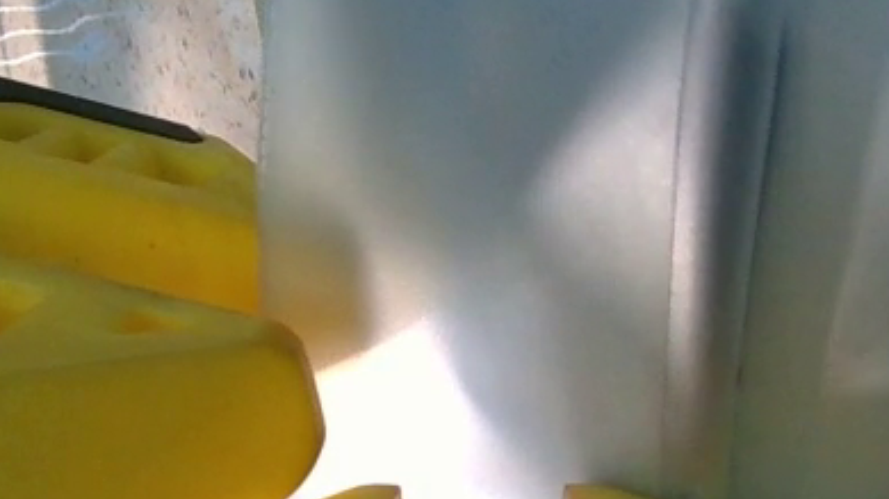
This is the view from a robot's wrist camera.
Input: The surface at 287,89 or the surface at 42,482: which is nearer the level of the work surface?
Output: surface at 287,89
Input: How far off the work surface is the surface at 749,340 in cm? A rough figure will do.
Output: 0
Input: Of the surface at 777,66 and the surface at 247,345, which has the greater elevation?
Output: surface at 247,345
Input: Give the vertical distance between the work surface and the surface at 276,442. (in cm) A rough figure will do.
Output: 4
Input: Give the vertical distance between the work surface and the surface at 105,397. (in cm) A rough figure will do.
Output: 5
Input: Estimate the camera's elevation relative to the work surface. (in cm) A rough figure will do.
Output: 6
